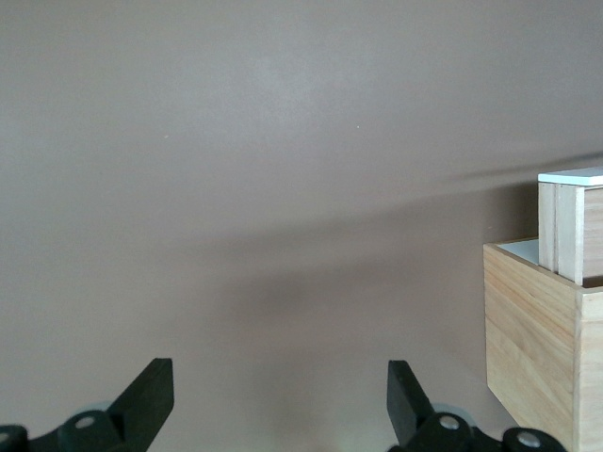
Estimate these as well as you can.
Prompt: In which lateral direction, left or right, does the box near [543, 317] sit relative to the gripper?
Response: My answer: right.

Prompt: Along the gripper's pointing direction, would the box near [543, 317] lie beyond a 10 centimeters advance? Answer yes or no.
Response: yes

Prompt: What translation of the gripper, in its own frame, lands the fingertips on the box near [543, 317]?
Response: You'd move 29.7 centimeters to the right, 6.7 centimeters down and 26.7 centimeters forward.

